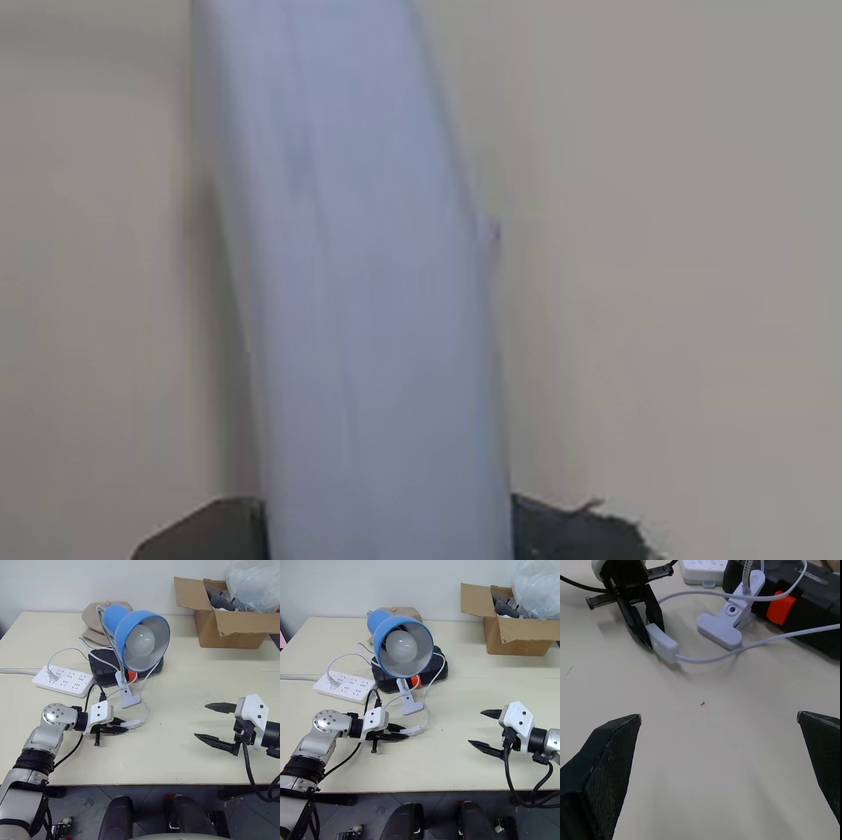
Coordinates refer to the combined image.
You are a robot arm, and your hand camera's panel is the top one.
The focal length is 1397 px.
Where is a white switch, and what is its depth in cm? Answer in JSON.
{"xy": [346, 392], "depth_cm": 7.7}
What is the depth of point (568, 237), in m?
0.123
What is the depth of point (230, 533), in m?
0.082
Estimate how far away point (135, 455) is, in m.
0.118
